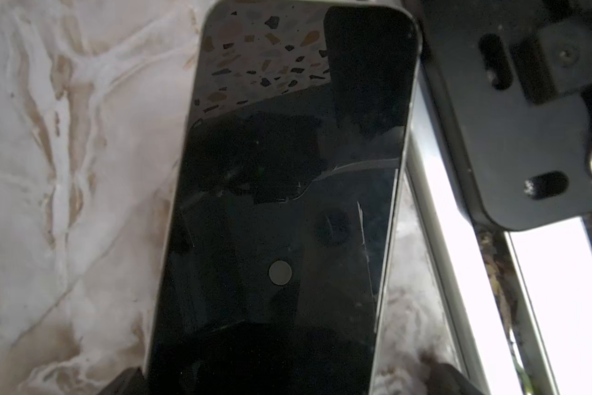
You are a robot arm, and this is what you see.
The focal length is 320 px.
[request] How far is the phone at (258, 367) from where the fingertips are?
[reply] Distance from the claw tips to the phone at (258, 367) is estimated at 1.0cm.
